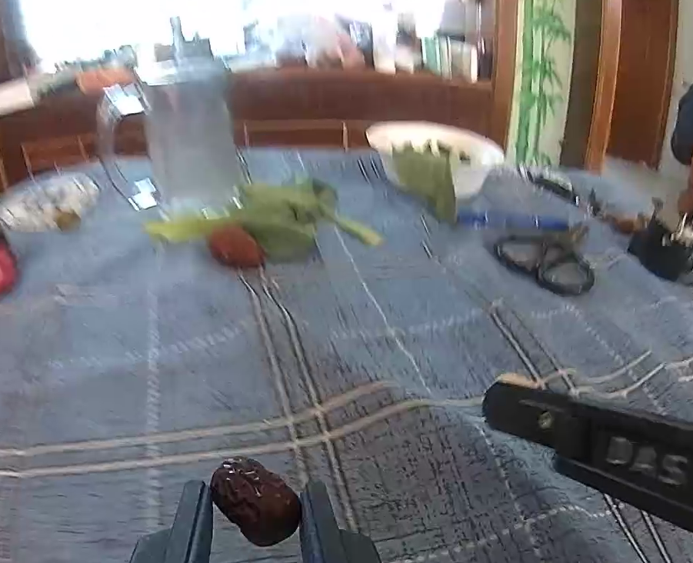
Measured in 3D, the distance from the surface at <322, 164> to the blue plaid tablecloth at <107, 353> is 37.4 centimetres.
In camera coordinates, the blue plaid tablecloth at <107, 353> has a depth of 25.9 centimetres.
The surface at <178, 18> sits 91.1 centimetres from the camera.
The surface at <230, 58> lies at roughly 97.2 centimetres from the camera.
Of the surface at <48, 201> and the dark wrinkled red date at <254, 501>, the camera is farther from the surface at <48, 201>.
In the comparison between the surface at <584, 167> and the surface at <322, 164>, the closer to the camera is the surface at <322, 164>.
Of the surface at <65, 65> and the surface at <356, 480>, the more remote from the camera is the surface at <65, 65>.
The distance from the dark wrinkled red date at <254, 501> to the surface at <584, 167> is 112.7 centimetres.
